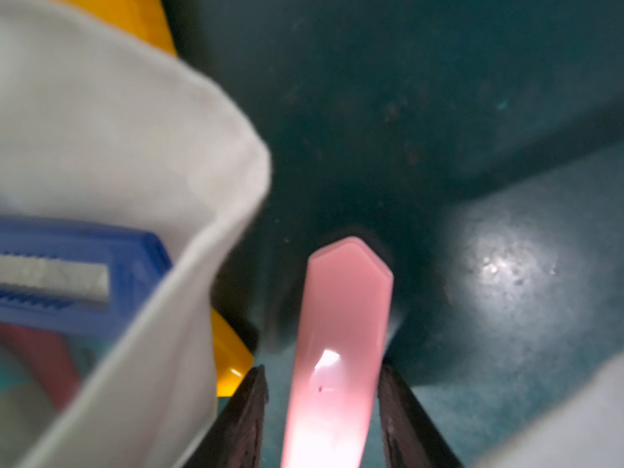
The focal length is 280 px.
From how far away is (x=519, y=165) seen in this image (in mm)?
63

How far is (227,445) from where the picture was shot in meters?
0.07

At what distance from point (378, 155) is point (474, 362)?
0.07 meters

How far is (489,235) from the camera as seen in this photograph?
73 mm

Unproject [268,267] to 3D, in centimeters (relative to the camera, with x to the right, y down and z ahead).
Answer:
(-1.5, 1.0, 9.5)

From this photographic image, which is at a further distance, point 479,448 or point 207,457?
point 479,448

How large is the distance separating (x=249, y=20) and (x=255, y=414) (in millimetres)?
101

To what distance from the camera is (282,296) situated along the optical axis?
98 millimetres

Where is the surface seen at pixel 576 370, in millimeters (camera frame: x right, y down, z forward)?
(76, 37, 82)

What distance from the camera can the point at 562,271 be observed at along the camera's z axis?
0.07 metres

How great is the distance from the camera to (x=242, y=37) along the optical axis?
6.7 cm

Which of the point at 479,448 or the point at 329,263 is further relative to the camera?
the point at 479,448

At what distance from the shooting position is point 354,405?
3.31 inches

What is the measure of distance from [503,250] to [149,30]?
0.10m

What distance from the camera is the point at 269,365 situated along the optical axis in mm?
111

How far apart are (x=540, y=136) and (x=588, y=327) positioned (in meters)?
0.05

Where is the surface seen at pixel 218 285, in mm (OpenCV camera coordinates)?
(-34, 17, 103)

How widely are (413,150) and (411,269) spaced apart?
0.105ft

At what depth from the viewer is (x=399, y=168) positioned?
7.1 cm

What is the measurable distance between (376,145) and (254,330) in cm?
7.5
